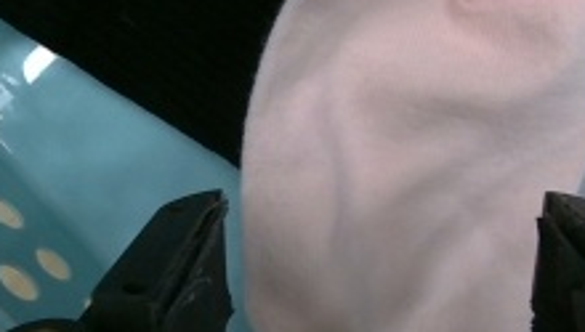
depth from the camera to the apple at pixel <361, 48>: Not visible.
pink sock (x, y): <421, 272>
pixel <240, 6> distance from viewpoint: 5.5 inches.
